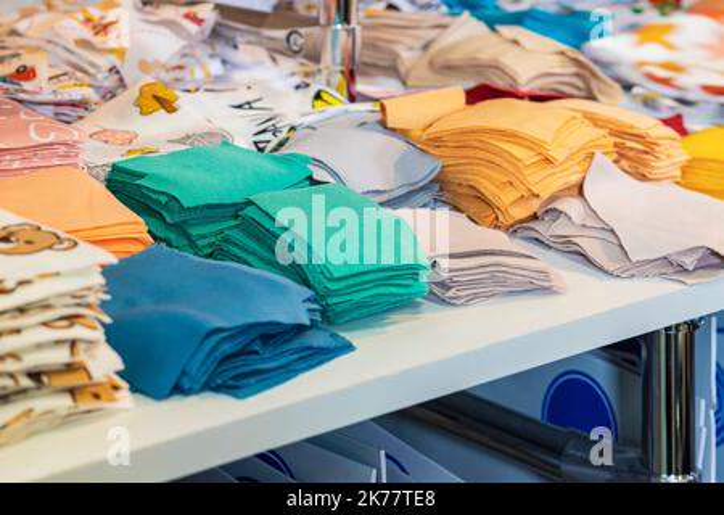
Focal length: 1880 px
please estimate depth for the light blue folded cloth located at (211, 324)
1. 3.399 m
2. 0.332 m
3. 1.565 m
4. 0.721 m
3

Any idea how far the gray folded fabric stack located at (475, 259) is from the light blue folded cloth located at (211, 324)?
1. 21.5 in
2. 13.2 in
2

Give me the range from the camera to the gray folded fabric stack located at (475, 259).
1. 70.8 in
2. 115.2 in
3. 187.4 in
1

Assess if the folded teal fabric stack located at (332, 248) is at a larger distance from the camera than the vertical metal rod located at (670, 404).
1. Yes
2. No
2

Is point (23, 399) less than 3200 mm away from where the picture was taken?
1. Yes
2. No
1

